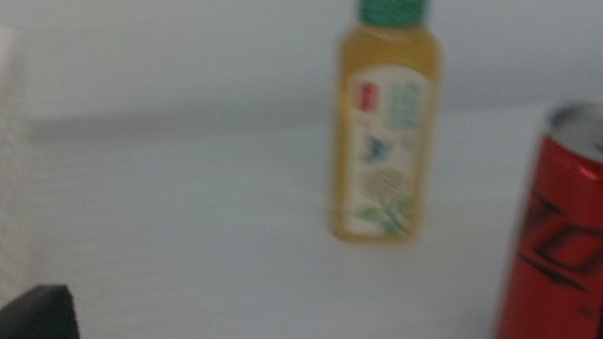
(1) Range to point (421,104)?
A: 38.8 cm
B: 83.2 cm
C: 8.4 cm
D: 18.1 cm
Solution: A
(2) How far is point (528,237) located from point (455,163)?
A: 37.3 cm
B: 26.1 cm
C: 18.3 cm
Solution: B
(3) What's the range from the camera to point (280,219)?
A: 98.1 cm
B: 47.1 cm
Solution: B
